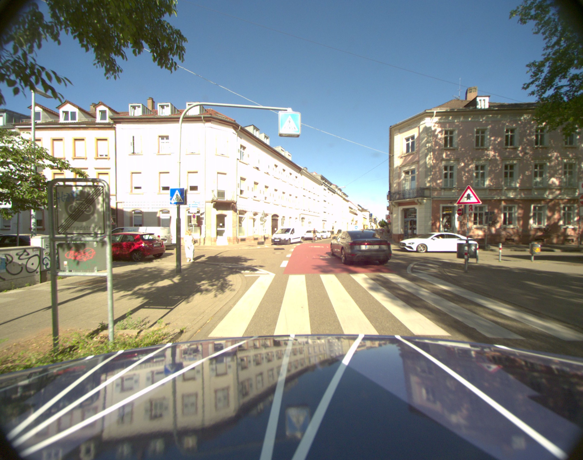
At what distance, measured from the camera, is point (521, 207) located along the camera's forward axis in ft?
60.5

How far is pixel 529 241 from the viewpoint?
18.4 m

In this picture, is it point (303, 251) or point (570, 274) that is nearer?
point (570, 274)

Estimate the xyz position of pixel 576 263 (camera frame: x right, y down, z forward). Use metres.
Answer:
(16.14, 1.77, 11.63)

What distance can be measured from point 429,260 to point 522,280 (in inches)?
189

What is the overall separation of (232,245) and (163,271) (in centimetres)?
1217

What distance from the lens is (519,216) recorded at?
18.5 metres

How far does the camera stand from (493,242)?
18520mm

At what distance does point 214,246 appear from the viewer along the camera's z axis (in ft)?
63.4

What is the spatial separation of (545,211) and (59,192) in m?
32.3

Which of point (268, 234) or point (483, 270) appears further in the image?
point (268, 234)

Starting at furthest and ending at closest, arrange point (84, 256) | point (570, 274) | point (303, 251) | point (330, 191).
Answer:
point (330, 191) > point (303, 251) > point (570, 274) > point (84, 256)

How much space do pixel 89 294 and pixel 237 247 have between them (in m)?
13.5

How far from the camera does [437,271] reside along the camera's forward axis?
850 cm

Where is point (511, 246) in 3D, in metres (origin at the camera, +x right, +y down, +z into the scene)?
(19.69, 1.24, 18.45)

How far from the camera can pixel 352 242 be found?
8254 millimetres

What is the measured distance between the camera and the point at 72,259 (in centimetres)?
645

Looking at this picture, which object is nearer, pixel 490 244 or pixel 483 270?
pixel 483 270

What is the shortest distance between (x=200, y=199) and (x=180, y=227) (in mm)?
3355

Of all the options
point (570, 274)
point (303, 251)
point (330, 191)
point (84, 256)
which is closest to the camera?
point (84, 256)

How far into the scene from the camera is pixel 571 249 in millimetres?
17421

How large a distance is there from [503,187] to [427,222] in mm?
7341

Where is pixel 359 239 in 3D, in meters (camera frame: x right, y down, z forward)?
(2.74, 0.28, 8.34)
